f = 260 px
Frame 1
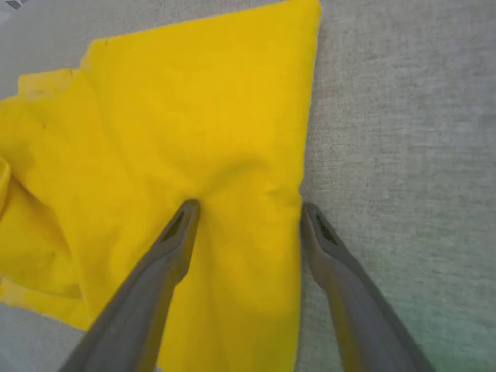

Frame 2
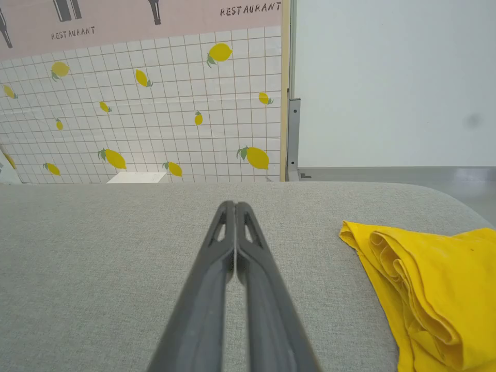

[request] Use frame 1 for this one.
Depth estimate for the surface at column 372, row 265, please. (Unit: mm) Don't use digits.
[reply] eighty-six millimetres
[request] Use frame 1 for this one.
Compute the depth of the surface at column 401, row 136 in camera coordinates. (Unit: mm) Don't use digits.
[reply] eighty-seven millimetres
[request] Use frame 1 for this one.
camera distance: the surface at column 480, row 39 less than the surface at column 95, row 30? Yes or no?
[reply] yes
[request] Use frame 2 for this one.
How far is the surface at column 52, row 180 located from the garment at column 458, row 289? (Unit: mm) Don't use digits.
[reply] one thousand three hundred ninety-nine millimetres
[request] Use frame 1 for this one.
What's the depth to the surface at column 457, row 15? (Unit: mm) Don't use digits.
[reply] eighty-three millimetres
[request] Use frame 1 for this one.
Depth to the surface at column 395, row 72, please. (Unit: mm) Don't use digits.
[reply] ninety millimetres
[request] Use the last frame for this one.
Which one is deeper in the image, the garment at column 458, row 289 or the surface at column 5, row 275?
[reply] the surface at column 5, row 275
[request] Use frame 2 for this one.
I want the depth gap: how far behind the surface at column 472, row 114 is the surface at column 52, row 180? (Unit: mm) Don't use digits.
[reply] one hundred fifty millimetres
